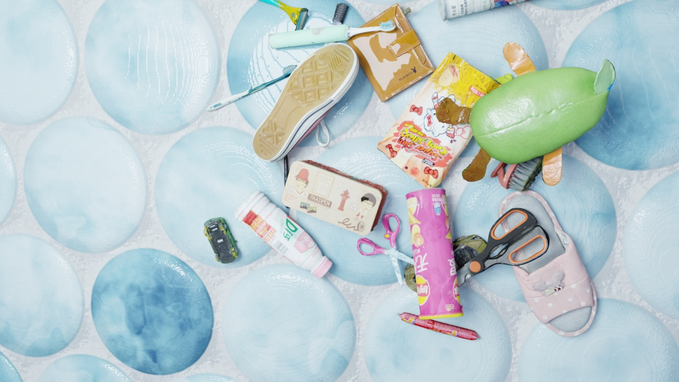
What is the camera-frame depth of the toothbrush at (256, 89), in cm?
88.0
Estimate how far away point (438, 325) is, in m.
0.883
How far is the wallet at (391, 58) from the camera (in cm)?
82.5
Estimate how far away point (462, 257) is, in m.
0.841
